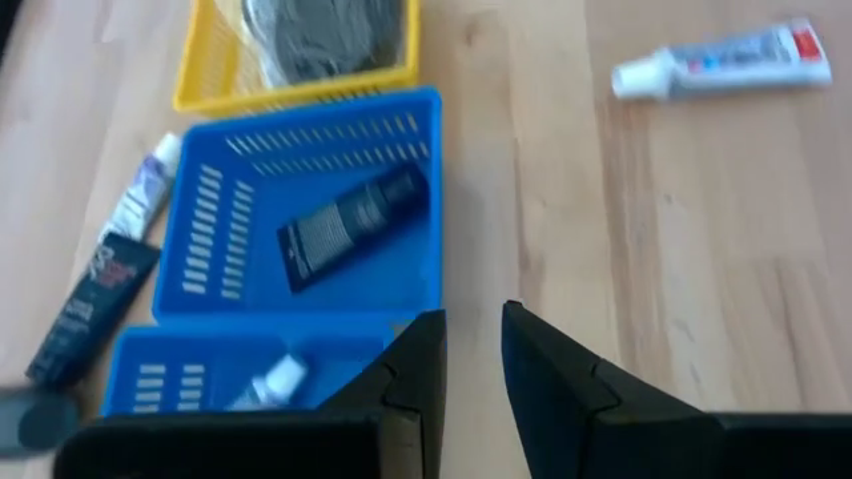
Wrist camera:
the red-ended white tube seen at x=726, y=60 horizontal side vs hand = right
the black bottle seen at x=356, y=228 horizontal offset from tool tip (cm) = left 5.1
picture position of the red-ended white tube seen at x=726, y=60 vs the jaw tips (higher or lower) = higher
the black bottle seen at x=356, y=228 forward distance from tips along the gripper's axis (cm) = 13.3
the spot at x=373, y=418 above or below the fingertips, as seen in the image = below
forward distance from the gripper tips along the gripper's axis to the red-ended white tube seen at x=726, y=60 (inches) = 5.5
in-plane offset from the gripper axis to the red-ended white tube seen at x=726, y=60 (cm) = right 14.0 / up 6.9
